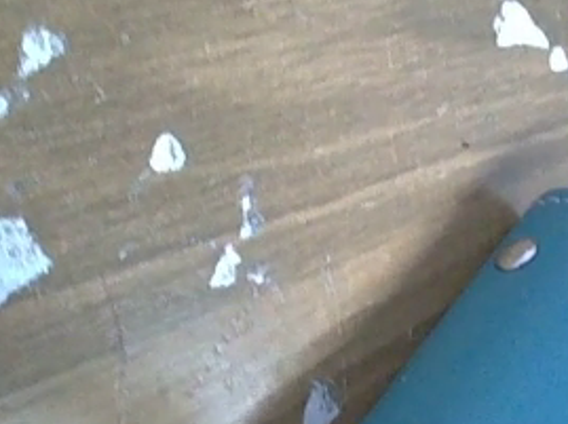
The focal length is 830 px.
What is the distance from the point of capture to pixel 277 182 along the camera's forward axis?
0.358ft

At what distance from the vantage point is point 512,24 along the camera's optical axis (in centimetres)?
13.6

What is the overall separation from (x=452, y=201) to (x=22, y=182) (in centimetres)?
6.7

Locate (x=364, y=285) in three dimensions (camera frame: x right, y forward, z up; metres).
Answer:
(0.012, 0.119, -0.011)

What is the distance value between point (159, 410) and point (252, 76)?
0.140 feet

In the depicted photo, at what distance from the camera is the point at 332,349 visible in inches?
4.56

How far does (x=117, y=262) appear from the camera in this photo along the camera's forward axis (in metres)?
0.096

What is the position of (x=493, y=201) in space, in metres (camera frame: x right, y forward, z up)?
(0.034, 0.135, 0.002)

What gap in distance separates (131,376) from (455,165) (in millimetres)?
61

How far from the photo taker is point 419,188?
125mm

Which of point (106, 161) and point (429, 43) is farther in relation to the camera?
point (429, 43)

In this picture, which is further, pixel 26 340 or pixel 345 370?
pixel 345 370

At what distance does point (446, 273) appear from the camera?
5.09 inches

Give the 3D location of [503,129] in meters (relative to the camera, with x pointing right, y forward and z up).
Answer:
(0.036, 0.136, 0.013)

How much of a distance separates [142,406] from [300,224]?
0.032m

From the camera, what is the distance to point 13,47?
89 mm

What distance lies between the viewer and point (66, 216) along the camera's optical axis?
3.63 inches

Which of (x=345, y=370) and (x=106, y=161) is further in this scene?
(x=345, y=370)

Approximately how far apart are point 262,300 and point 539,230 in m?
0.045

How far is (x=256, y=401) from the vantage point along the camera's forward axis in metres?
0.108

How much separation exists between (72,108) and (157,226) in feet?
0.053
